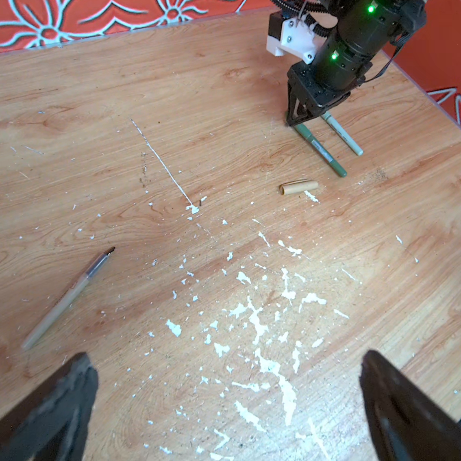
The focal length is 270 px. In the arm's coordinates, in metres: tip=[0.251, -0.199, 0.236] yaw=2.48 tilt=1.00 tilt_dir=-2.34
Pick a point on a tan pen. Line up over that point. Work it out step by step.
Tan pen: pixel (68, 297)
Going straight down, the gripper lands at: (189, 374)
Gap right in the image ≈ -0.132 m
Gap up in the image ≈ 0.067 m
Image right, in the arm's axes = (cos(yaw), sin(yaw)) = (cos(2.48), sin(2.48)) = (-0.789, 0.614)
Image up, in the arm's axes = (-sin(yaw), cos(yaw)) = (-0.614, -0.789)
Move = gap right × image right + gap up × image up = -0.132 × (-0.789, 0.614) + 0.067 × (-0.614, -0.789) = (0.063, -0.134) m
Target = tip + move = (0.251, -0.199) + (0.063, -0.134) = (0.314, -0.333) m
Length of the move = √(0.063² + (-0.134)²) = 0.148 m
Lined up already (within 0.02 m)? 0.148 ≥ 0.02, so no
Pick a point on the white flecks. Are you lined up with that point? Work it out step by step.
White flecks: pixel (254, 326)
Going straight down, the gripper lands at: (189, 374)
Gap right in the image ≈ 0.072 m
Gap up in the image ≈ 0.046 m
Image right, in the arm's axes = (cos(yaw), sin(yaw)) = (cos(2.48), sin(2.48)) = (-0.789, 0.614)
Image up, in the arm's axes = (-sin(yaw), cos(yaw)) = (-0.614, -0.789)
Move = gap right × image right + gap up × image up = 0.072 × (-0.789, 0.614) + 0.046 × (-0.614, -0.789) = (-0.085, 0.008) m
Target = tip + move = (0.251, -0.199) + (-0.085, 0.008) = (0.166, -0.191) m
Length of the move = √((-0.085)² + 0.008²) = 0.085 m
Lined up (within 0.02 m)? 0.085 ≥ 0.02, so no
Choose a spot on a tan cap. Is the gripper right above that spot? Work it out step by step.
Tan cap: pixel (297, 186)
Going straight down, the gripper lands at: (189, 374)
Gap right in the image ≈ 0.145 m
Gap up in the image ≈ 0.224 m
Image right, in the arm's axes = (cos(yaw), sin(yaw)) = (cos(2.48), sin(2.48)) = (-0.789, 0.614)
Image up, in the arm's axes = (-sin(yaw), cos(yaw)) = (-0.614, -0.789)
Move = gap right × image right + gap up × image up = 0.145 × (-0.789, 0.614) + 0.224 × (-0.614, -0.789) = (-0.252, -0.088) m
Target = tip + move = (0.251, -0.199) + (-0.252, -0.088) = (-0.001, -0.287) m
Length of the move = √((-0.252)² + (-0.088)²) = 0.267 m
Lined up (within 0.02 m)? 0.267 ≥ 0.02, so no
